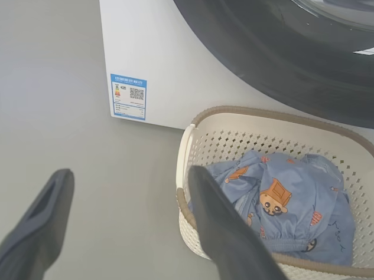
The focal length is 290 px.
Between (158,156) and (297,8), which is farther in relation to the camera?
(158,156)

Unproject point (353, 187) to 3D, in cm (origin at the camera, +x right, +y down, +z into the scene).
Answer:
(24.6, 7.0, 48.5)

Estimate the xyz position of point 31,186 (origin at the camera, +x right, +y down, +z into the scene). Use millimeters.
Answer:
(-269, 82, 482)

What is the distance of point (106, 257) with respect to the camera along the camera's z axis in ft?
1.449

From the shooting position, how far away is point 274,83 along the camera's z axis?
0.409 metres

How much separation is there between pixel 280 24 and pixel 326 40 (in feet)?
0.183

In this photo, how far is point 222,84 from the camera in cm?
47.2

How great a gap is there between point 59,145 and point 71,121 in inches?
2.35

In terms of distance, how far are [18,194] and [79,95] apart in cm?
24.6

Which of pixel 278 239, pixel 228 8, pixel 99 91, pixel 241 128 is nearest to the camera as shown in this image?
pixel 228 8

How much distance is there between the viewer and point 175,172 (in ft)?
1.795

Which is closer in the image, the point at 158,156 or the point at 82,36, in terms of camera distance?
the point at 158,156

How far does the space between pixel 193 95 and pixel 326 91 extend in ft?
0.632

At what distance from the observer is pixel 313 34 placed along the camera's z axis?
1.179 ft

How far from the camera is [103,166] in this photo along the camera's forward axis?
52.8 cm

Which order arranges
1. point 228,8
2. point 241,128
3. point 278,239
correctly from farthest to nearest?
1. point 241,128
2. point 278,239
3. point 228,8

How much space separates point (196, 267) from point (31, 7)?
2.650 ft

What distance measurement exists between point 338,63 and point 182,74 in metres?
0.206

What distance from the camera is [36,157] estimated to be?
0.514 meters

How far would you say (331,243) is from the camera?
1.407 ft

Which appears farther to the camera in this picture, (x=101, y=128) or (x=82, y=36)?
(x=82, y=36)

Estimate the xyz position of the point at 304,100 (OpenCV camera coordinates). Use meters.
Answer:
(0.150, -0.052, 0.407)

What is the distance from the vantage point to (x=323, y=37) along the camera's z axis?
0.360 m
